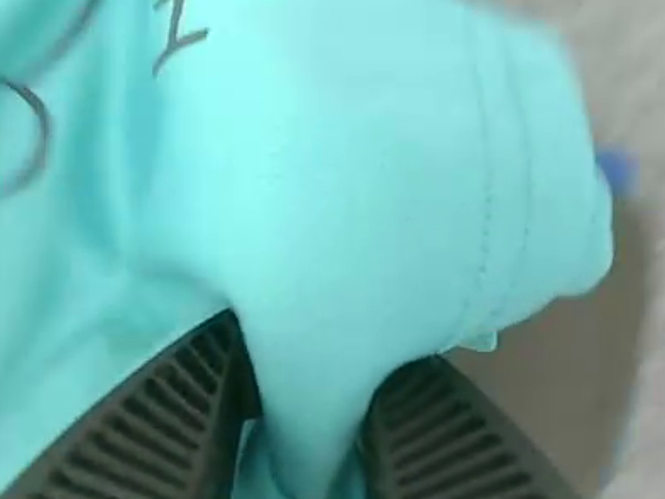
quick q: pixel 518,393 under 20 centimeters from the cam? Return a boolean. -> false
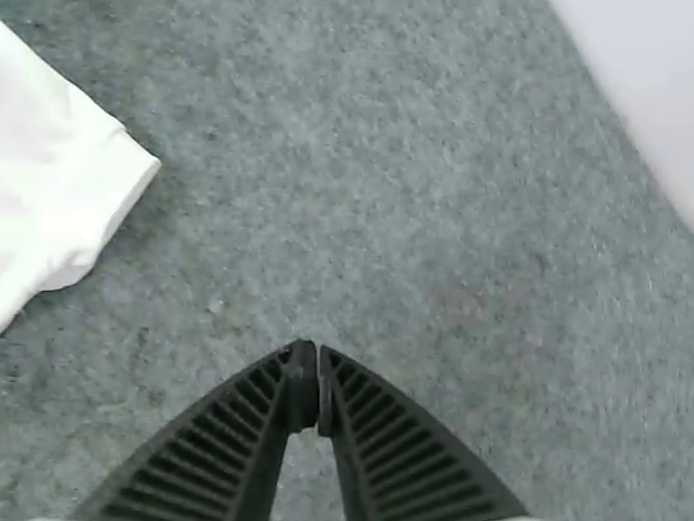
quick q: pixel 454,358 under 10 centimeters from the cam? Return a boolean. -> false
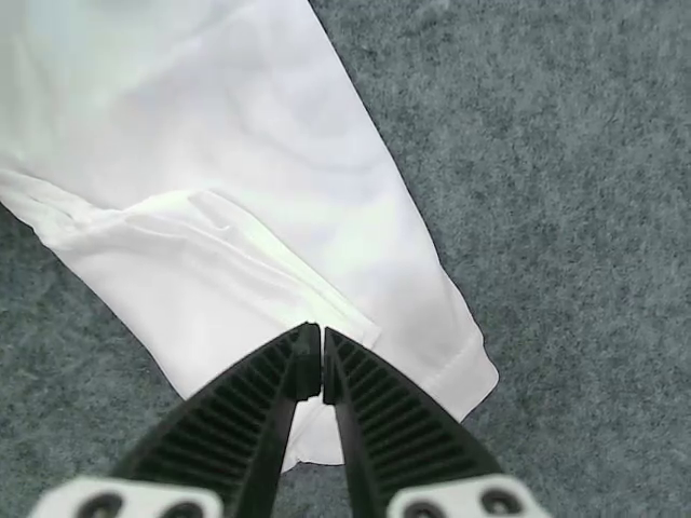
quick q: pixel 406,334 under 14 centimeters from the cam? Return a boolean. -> false
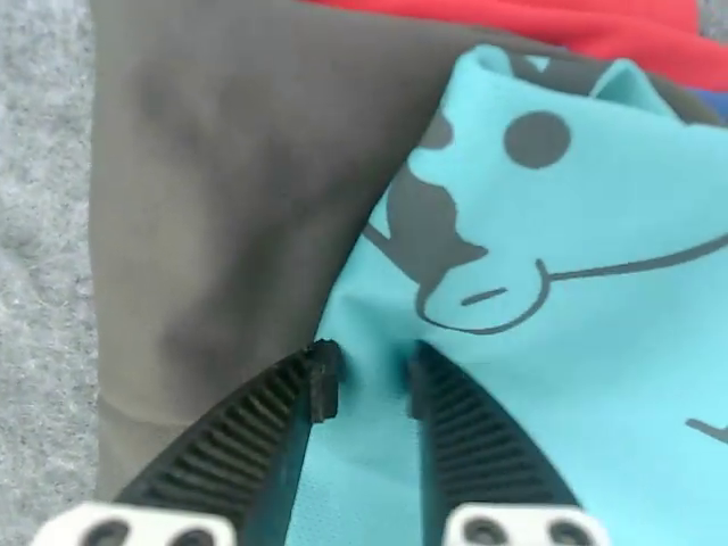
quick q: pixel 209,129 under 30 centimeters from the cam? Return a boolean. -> true
